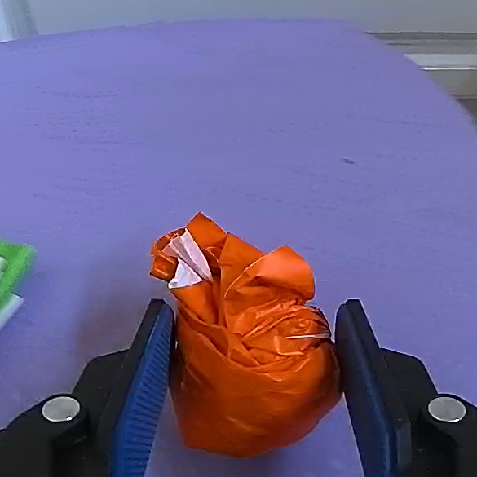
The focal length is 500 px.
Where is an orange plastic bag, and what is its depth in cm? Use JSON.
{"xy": [253, 379], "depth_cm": 9.8}
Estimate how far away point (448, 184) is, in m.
0.196
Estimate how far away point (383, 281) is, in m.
0.163
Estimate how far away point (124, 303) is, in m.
0.159
